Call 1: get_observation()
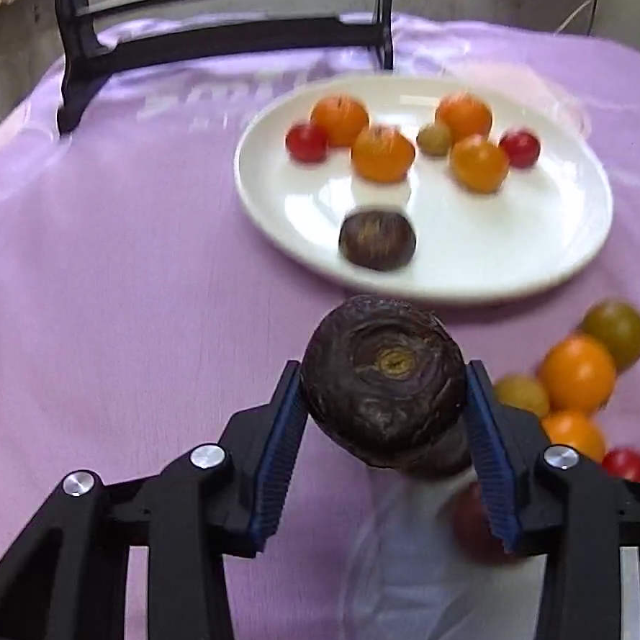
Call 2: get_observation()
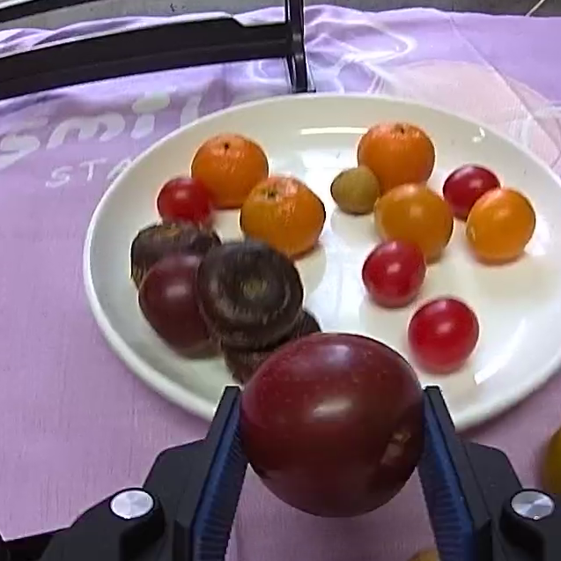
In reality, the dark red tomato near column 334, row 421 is 3.6 cm wide.
